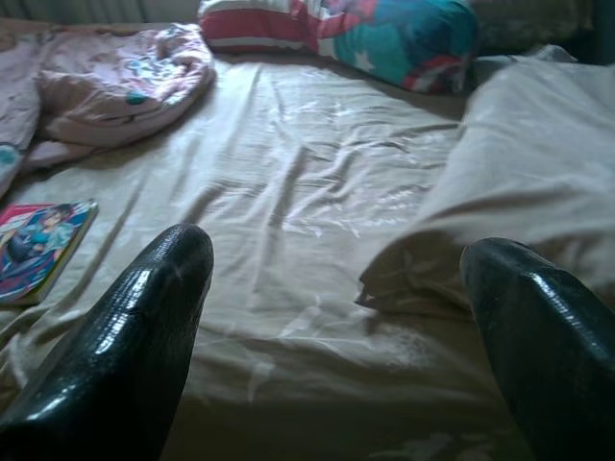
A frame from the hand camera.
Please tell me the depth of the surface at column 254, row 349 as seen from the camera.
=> 45.3 cm
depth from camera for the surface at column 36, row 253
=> 57.5 cm
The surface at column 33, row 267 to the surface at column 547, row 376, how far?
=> 65.2 cm
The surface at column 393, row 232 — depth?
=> 59.5 cm
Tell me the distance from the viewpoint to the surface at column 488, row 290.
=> 9.2 cm
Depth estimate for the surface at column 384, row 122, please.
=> 86.5 cm
